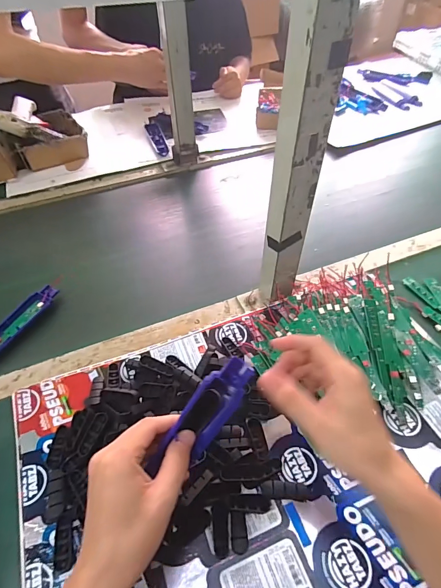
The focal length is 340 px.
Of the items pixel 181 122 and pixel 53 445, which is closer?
pixel 53 445

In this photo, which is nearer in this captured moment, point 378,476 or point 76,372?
point 378,476

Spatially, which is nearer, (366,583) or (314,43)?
(314,43)

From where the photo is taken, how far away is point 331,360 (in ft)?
0.998

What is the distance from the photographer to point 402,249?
643 mm

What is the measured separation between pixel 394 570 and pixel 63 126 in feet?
3.602

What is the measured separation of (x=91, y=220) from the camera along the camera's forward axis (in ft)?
2.445

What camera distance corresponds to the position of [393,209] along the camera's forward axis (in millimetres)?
739

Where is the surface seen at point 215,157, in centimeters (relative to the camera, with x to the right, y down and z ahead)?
(-1.4, -34.4, 87.0)

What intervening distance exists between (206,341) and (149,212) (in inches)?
15.61

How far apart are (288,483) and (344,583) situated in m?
0.094

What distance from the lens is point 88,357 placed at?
0.504m

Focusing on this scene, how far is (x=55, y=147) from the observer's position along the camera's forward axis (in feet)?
2.677

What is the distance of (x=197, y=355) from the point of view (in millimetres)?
489

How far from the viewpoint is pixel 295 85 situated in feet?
1.048

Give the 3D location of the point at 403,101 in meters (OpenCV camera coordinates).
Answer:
(0.546, -0.572, 1.024)

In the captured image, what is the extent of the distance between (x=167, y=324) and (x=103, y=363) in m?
0.111

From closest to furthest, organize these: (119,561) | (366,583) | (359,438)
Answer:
(119,561)
(359,438)
(366,583)

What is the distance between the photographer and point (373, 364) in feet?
1.468

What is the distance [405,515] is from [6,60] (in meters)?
1.049

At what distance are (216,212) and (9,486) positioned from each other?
0.610 meters

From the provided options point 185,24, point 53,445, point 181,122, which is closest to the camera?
point 53,445

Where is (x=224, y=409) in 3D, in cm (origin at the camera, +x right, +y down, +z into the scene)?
(0.4, 10.6, 31.7)
